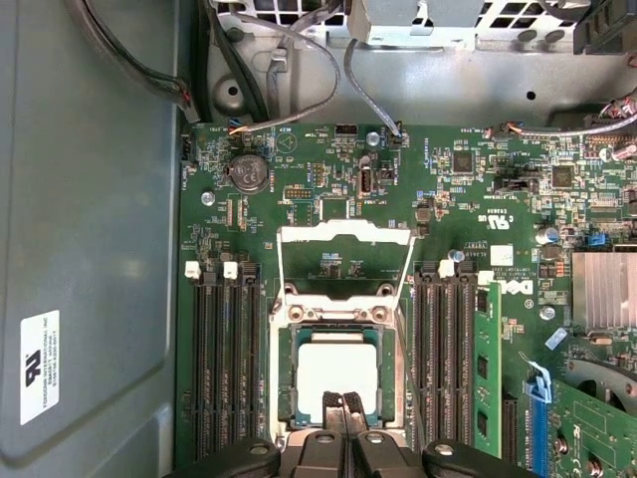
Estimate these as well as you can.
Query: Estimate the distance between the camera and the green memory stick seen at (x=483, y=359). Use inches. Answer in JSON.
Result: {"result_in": 8.1}
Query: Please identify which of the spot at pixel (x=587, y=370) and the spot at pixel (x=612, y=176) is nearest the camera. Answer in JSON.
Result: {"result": "spot at pixel (x=587, y=370)"}
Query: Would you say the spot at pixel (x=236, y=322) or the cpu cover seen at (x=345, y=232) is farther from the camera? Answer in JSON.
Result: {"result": "spot at pixel (x=236, y=322)"}
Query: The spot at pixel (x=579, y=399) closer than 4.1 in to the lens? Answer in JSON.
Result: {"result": false}
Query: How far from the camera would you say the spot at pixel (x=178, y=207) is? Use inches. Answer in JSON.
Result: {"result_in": 8.9}
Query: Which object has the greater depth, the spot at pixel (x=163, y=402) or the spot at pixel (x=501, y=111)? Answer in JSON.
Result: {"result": "spot at pixel (x=501, y=111)"}
